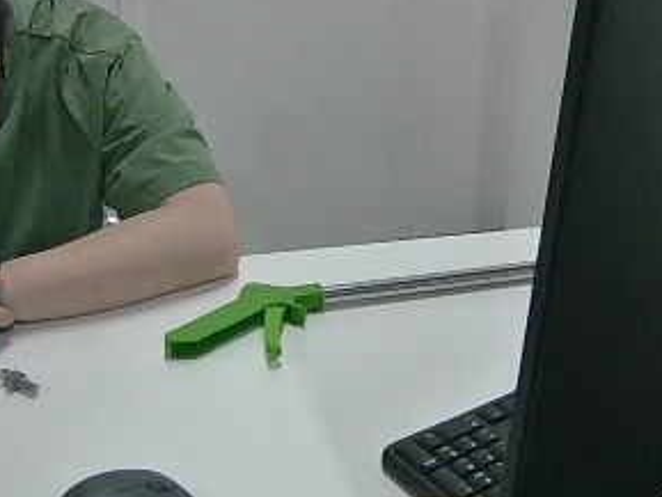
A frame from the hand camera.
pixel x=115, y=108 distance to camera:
109.2 cm.
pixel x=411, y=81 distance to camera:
242.6 cm.
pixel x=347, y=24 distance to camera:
232.8 cm.
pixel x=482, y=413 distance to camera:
85.0 cm.
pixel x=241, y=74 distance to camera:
231.8 cm.
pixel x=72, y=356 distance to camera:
95.3 cm.
